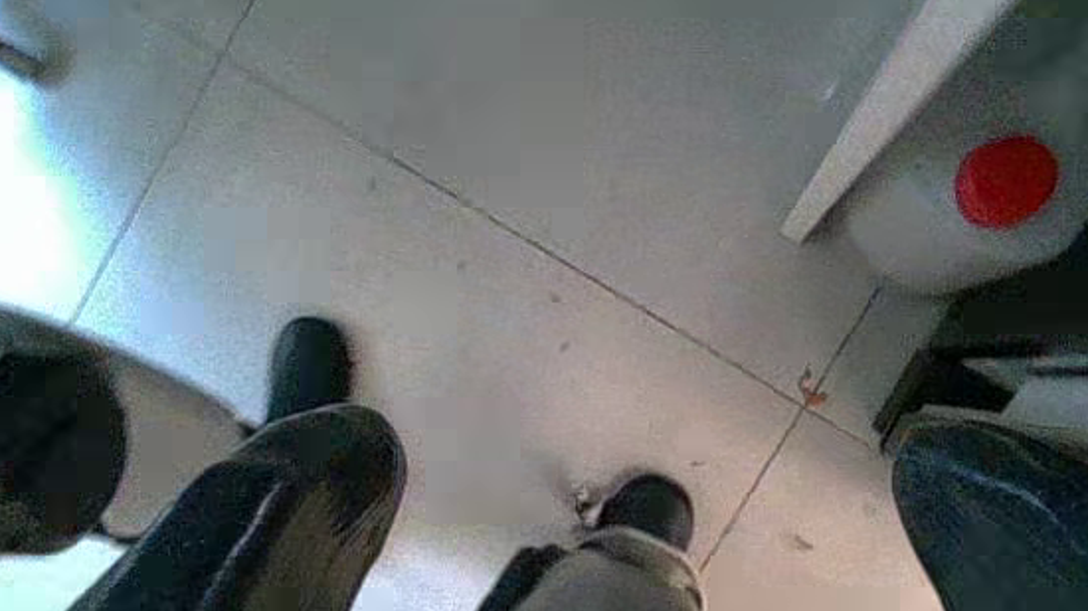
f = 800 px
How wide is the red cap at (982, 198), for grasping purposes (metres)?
0.056 m

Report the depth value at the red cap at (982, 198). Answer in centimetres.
44.3 cm

